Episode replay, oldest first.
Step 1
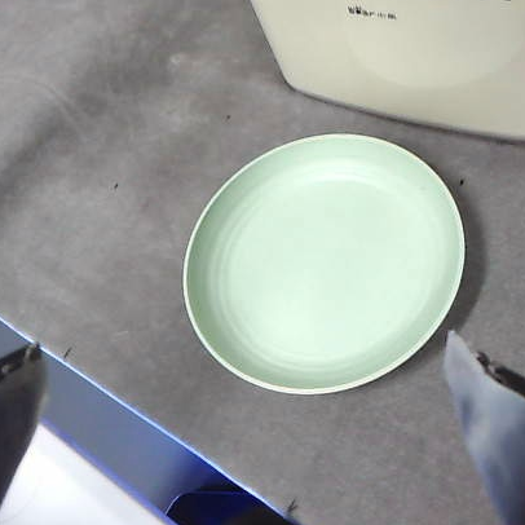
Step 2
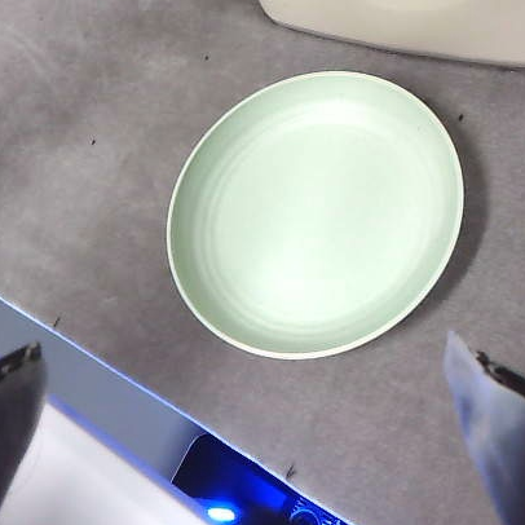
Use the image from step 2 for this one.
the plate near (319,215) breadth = 20.0 cm
